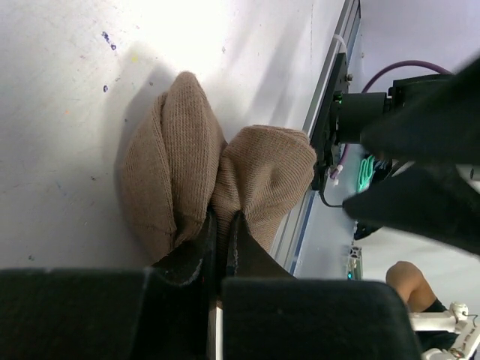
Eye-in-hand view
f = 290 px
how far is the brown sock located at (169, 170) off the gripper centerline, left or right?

Measured sideways from the fingers, the position of the brown sock located at (169, 170) is 0.02m to the left.

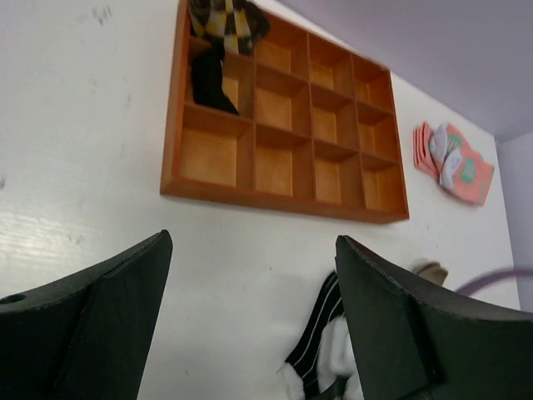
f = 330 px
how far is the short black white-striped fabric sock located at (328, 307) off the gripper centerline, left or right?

Measured sideways from the fingers, the position of the short black white-striped fabric sock located at (328, 307) is 0.08m to the right.

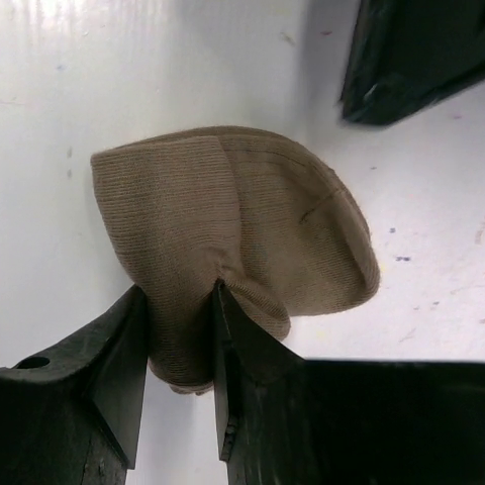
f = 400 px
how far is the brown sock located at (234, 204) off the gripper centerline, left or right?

Measured sideways from the fingers, the position of the brown sock located at (234, 204) is 0.02m to the right.

